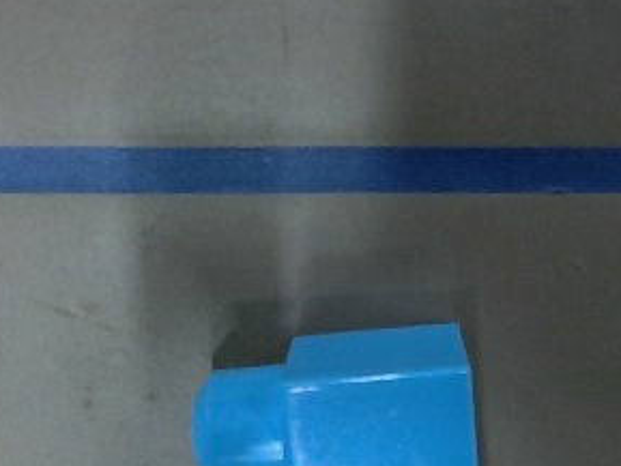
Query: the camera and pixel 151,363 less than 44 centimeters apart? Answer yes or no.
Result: yes
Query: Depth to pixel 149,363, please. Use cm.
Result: 22.0 centimeters
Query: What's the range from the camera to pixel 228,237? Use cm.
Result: 21.3 centimeters
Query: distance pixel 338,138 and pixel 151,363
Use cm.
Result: 6.4 centimeters
